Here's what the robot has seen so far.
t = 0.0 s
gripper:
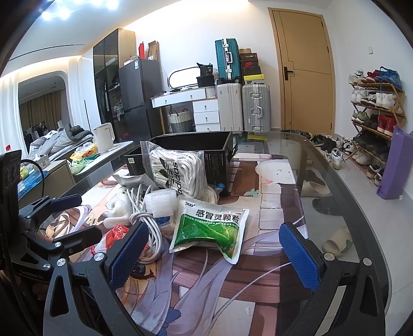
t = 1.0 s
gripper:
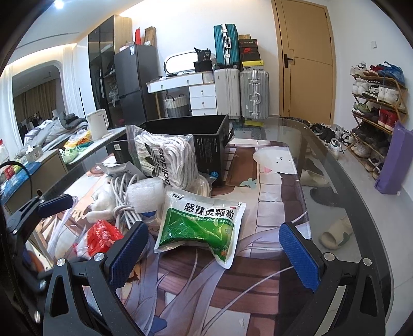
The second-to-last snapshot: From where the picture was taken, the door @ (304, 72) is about 1.64 meters away.
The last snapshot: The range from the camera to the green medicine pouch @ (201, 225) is 0.14 meters.
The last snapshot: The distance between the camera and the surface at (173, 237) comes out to 0.13 meters.
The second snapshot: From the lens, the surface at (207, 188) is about 0.19 meters away.
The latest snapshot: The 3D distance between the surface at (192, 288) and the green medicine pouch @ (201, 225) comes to 0.06 meters.
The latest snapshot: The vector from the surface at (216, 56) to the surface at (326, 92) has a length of 1.67 meters.
